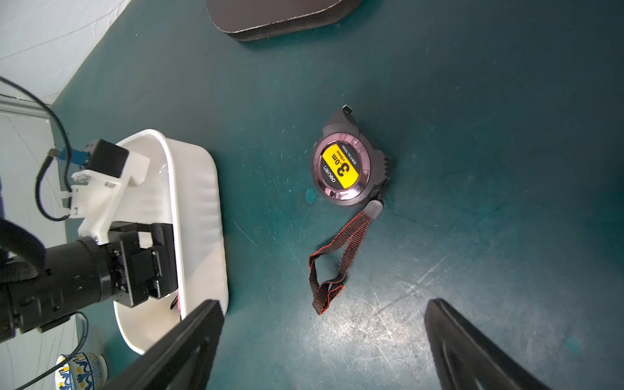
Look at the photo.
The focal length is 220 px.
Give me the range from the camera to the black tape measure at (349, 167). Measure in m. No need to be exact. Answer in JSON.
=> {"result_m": 0.17}
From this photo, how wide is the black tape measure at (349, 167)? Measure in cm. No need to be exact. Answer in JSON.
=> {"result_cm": 5}
